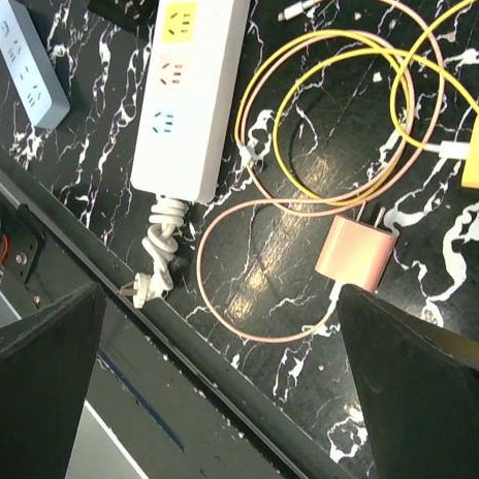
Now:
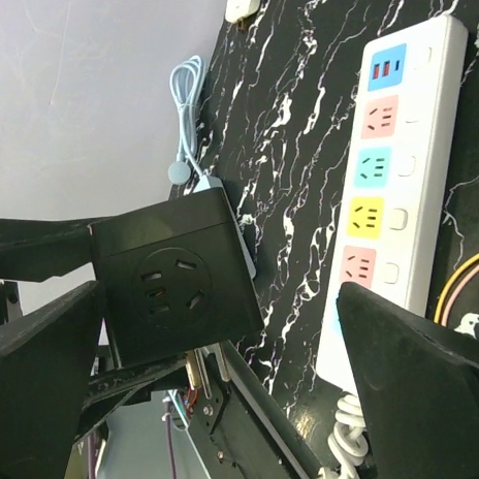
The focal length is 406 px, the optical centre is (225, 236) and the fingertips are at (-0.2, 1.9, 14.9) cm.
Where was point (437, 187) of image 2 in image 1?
out of view
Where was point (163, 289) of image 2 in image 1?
out of view
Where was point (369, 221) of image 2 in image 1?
[183, 26]
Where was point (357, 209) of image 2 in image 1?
[172, 15]
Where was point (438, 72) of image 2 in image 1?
out of view
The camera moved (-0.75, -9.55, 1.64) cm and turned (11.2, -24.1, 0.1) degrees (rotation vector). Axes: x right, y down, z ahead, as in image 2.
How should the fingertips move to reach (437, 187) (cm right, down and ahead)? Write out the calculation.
In image 1: out of view, so can't triangulate
Depth by eye ≈ 30.0 cm
Right of the camera ≈ 15.8 cm
Down from the camera ≈ -3.7 cm
Offset = (right, down, depth) − fingertips = (15.8, -3.7, 30.0) − (-0.2, 1.9, 14.9) = (16.0, -5.6, 15.1) cm
If I closed now, would that point be between the fingertips? no
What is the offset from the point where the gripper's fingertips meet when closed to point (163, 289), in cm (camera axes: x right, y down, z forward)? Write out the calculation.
In image 1: out of view, so can't triangulate
Depth by eye ≈ 15.3 cm
Right of the camera = (x − centre x) × depth ÷ focal length = (163 − 225) × 15.3 ÷ 406 = -2.3 cm
Down from the camera = (y − centre y) × depth ÷ focal length = (289 − 236) × 15.3 ÷ 406 = 2.0 cm
Offset = (right, down, depth) − fingertips = (-2.3, 2.0, 15.3) − (-0.2, 1.9, 14.9) = (-2.1, 0.1, 0.4) cm
If I closed now, would that point be between the fingertips? maybe
